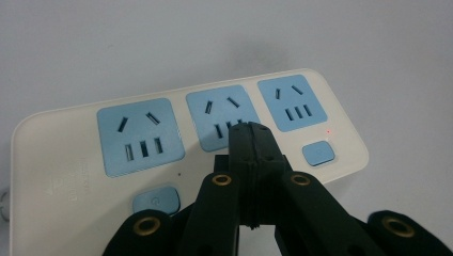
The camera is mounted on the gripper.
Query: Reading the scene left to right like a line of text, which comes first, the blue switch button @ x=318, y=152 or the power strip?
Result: the power strip
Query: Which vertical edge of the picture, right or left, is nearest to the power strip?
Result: left
